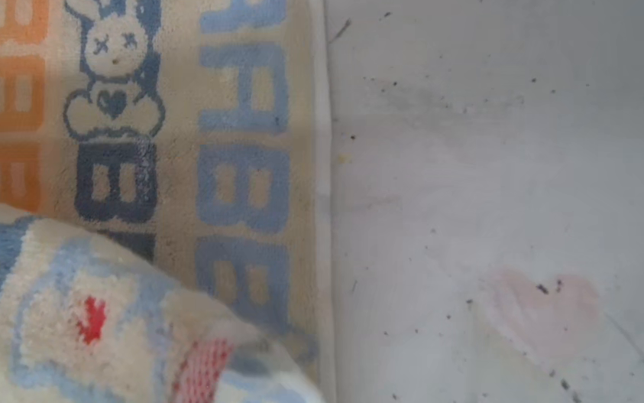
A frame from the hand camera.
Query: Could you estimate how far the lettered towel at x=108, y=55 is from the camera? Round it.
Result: 23 centimetres
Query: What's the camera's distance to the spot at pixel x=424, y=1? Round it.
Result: 22 centimetres
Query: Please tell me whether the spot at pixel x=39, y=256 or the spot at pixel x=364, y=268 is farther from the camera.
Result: the spot at pixel x=364, y=268
